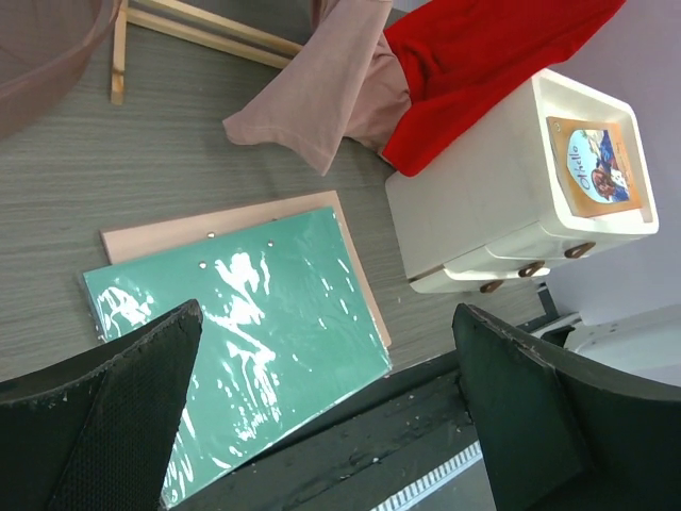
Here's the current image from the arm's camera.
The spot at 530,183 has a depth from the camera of forty-seven centimetres.
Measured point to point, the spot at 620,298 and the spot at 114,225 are eighty-eight centimetres apart.
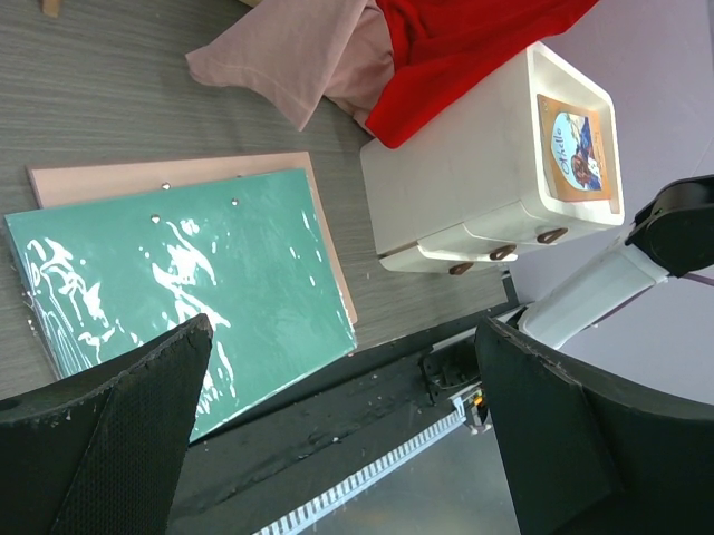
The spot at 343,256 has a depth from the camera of sixty centimetres.
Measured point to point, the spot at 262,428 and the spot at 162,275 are nineteen centimetres apart.
